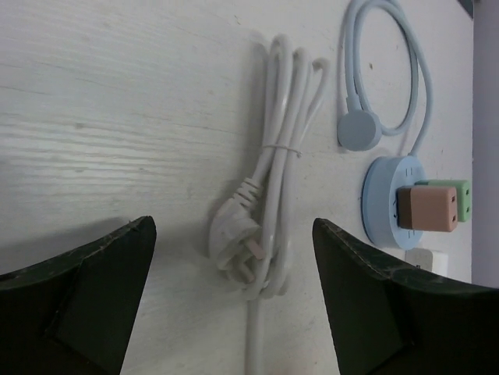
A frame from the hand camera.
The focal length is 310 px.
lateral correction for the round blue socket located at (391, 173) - right
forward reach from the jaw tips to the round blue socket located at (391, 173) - 12.2 cm
